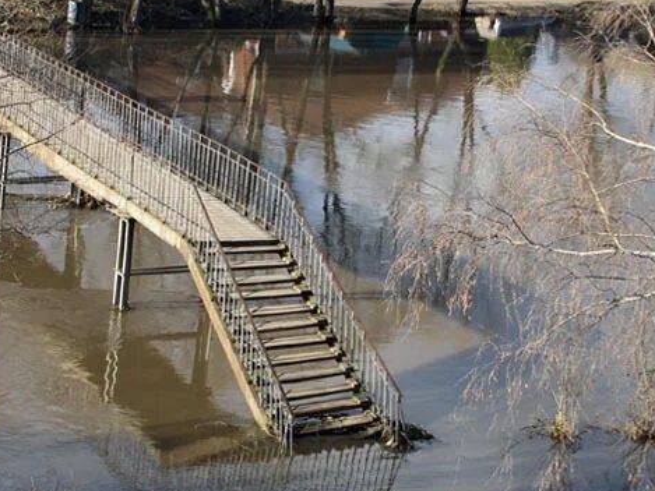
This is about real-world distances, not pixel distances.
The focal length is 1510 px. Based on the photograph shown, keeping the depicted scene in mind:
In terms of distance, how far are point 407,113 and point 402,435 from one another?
66.2 feet

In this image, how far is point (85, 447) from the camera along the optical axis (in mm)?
17998

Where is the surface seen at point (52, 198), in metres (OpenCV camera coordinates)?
(-4.95, -0.85, 27.62)

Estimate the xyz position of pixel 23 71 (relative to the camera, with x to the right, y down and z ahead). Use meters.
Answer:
(-5.36, -3.07, 27.05)

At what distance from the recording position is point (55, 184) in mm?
28551

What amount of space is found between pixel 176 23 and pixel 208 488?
102 ft

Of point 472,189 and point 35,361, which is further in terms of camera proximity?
point 472,189

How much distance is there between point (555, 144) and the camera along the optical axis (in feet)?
55.0

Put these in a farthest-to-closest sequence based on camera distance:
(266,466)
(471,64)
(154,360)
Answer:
(471,64), (154,360), (266,466)

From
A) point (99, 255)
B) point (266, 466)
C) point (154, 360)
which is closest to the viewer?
point (266, 466)

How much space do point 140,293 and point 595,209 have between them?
10.8 meters

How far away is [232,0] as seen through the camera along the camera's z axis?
157 feet

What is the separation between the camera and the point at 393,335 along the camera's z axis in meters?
21.9

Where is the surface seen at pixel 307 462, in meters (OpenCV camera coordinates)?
(-0.22, 2.53, 17.70)

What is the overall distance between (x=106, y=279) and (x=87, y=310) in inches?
56.5

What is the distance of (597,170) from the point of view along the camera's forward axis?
24.3m

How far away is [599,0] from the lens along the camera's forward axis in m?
53.8

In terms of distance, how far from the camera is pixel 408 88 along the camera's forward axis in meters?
40.8

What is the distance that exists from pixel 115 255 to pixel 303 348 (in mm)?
7082

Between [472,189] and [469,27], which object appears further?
[469,27]

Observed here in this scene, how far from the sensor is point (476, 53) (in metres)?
47.1

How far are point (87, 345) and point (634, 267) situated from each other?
7.60 m

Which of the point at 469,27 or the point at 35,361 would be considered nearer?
the point at 35,361
